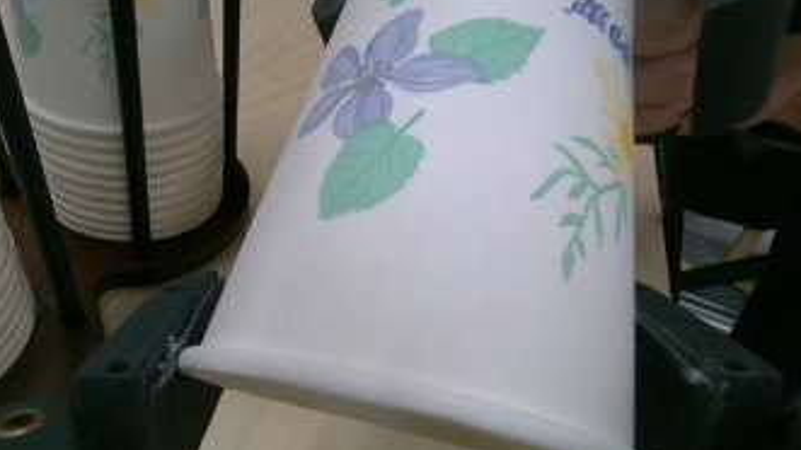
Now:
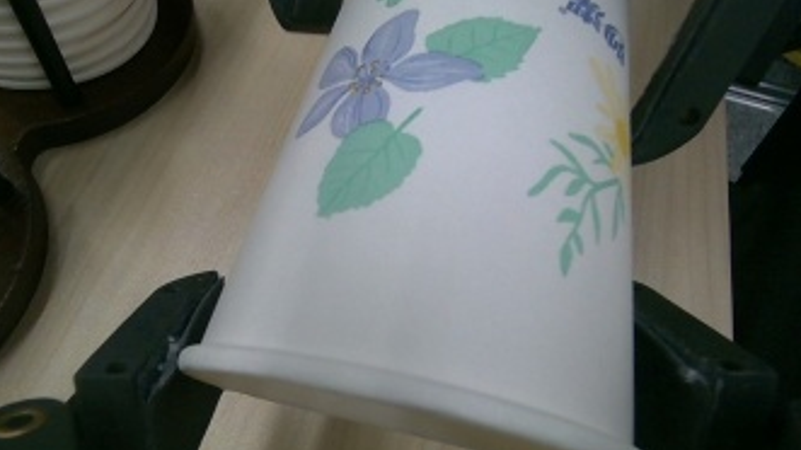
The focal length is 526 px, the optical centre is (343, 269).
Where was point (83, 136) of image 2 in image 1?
[146, 282]
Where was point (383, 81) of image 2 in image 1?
moved
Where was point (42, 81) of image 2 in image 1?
[127, 235]
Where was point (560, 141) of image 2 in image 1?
moved
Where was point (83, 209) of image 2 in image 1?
hidden
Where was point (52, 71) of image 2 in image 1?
[138, 229]
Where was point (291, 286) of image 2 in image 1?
moved
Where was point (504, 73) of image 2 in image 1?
moved
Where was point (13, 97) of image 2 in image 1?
[98, 245]
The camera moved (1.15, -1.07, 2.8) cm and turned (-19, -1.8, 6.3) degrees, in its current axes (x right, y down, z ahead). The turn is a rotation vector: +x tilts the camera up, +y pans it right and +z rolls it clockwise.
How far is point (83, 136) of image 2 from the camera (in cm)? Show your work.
In image 1: (146, 282)
Lens distortion: small
Without the rotation = (146, 282) rotated by (19, 1.8, -6.3) degrees = (150, 126)
Shift in x = 150 - 83 = 67 px
Pixels from centre = 150 - 343 = -193 px
Depth = (focal length * move right - pixels from centre * move ahead) / shift = (526 * 1.15 - (-193) * 2.8) / 67 = (604.9 - (-540.4)) / 67 = 1145.3 / 67 = 17.1 cm
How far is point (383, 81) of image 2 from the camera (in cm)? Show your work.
In image 1: it moved, so can't triangulate
Depth ~ 6.1 cm
